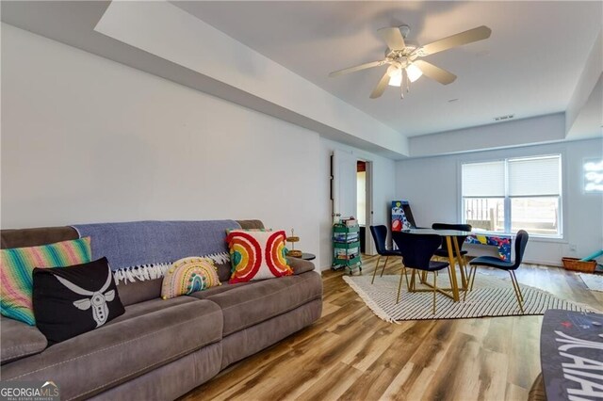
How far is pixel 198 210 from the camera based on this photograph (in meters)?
2.86

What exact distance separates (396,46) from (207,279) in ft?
7.72

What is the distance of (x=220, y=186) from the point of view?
306cm

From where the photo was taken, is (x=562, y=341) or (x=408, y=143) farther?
(x=408, y=143)

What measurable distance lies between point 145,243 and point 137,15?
1691mm

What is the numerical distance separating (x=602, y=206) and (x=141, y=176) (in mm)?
6800

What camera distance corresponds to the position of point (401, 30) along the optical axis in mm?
2516

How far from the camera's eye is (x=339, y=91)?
3.97 metres

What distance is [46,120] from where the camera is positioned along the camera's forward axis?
2.00m

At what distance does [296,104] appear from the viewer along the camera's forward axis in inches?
137

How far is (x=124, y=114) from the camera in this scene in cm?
237

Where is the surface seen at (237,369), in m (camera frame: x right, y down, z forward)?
(-0.44, 1.16, 1.96)

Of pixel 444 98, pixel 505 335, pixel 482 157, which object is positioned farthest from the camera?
pixel 482 157

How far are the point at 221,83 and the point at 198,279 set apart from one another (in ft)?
5.87

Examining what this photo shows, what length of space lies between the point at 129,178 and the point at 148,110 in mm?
621

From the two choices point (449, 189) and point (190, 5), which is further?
point (449, 189)

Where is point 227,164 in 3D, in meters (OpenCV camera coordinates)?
(-0.81, -0.40, 3.12)

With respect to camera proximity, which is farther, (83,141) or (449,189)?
(449,189)

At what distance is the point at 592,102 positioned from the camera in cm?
319

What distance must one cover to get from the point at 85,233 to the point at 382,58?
314 cm

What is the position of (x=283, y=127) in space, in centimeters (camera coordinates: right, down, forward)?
(-25, -98, 382)

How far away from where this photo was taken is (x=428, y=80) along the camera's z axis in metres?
3.61

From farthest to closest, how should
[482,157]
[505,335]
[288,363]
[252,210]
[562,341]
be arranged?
1. [482,157]
2. [252,210]
3. [505,335]
4. [288,363]
5. [562,341]
